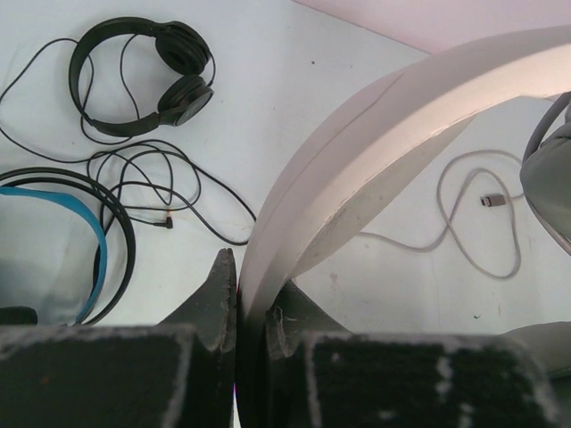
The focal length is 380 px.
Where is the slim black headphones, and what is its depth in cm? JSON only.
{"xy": [179, 44], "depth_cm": 46.6}
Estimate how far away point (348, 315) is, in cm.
50.3
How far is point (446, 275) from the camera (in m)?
0.57
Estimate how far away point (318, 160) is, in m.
0.09
